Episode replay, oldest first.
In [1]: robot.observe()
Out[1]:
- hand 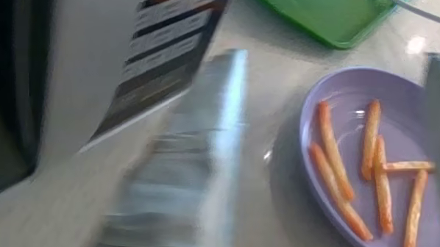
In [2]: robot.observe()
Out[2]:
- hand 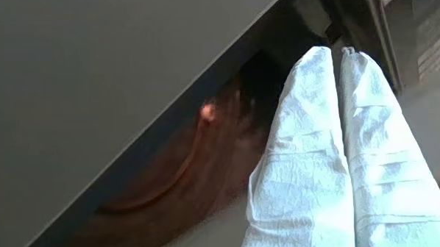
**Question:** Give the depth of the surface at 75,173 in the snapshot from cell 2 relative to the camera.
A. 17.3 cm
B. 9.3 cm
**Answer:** A

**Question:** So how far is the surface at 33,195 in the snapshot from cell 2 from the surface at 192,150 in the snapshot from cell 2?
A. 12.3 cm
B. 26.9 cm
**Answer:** B

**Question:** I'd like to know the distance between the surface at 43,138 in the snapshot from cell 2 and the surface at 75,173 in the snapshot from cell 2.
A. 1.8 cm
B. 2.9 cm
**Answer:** A

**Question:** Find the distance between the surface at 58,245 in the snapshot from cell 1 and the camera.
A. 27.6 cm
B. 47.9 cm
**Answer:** A

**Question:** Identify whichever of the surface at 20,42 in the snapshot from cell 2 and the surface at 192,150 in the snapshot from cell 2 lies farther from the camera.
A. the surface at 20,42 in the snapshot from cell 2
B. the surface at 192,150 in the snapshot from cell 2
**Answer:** B

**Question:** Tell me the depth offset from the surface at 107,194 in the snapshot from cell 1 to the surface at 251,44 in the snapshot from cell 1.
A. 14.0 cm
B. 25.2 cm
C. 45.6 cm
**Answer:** A

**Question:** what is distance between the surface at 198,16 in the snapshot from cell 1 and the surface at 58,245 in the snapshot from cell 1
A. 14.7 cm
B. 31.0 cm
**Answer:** A

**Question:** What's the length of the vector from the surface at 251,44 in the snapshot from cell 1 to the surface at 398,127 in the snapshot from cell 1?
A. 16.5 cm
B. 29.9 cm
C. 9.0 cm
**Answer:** A

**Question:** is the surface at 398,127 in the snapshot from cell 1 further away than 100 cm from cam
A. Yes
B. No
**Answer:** B

